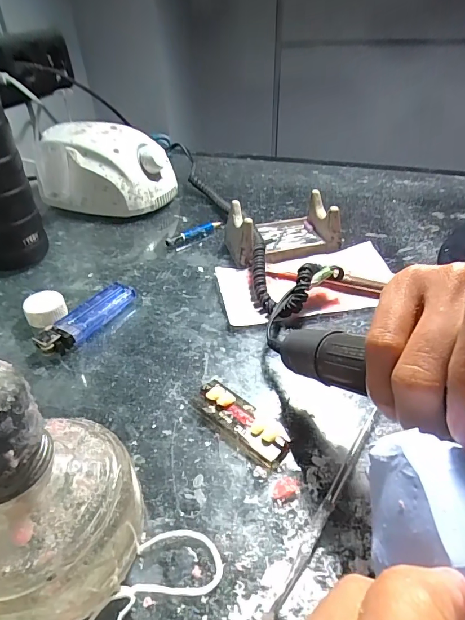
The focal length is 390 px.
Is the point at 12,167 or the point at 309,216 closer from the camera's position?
the point at 12,167

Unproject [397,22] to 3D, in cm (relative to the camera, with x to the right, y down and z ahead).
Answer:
(24.9, -43.4, 59.3)

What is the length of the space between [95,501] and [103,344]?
0.148m

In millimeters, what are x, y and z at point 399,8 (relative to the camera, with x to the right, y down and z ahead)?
(226, -410, 533)

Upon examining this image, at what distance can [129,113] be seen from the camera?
1.495 meters

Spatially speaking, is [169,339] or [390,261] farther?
[390,261]

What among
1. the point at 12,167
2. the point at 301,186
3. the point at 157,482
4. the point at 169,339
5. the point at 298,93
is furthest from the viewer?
the point at 298,93

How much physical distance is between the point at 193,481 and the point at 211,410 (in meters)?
0.040

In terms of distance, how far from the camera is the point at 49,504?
13.8cm

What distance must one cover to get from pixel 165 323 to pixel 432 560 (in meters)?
0.235

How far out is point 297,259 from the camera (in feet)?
1.155

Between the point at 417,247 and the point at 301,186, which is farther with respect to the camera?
the point at 301,186

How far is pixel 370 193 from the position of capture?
0.493m

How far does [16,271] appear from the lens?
0.354m

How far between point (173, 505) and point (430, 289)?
15.0cm

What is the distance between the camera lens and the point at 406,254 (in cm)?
37.0

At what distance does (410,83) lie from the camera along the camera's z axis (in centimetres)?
83.7

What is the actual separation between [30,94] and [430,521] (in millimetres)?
612

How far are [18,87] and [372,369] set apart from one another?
0.570 meters

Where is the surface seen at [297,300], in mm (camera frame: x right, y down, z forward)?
(47, -7, 284)

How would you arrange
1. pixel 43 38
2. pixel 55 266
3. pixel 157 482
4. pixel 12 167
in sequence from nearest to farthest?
pixel 157 482, pixel 12 167, pixel 55 266, pixel 43 38

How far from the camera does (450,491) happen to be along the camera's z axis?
0.290 feet

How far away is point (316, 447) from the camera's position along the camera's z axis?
0.690 ft
